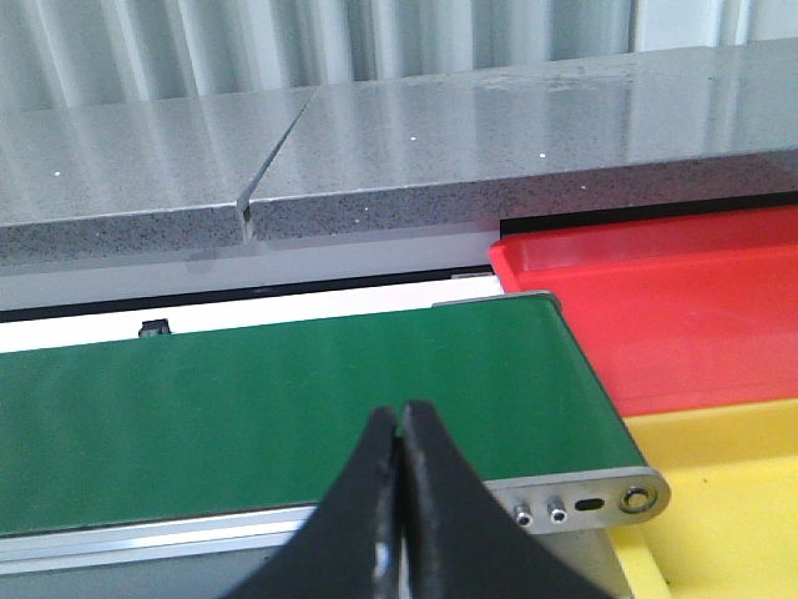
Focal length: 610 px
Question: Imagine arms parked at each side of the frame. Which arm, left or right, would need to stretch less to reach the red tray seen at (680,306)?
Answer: right

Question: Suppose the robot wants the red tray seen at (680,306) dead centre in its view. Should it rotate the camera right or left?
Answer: right

